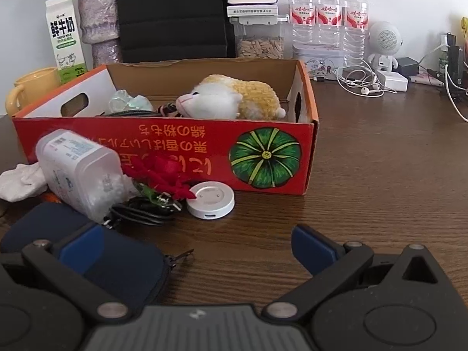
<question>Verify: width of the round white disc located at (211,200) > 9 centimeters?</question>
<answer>no</answer>
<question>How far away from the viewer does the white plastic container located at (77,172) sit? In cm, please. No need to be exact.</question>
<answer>20</answer>
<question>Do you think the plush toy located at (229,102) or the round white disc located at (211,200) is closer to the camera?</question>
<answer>round white disc</answer>
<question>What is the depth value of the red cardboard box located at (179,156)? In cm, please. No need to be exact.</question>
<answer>25</answer>
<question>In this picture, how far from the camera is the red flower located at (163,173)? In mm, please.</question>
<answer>218</answer>
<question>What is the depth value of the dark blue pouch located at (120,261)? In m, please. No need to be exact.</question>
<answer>0.17</answer>
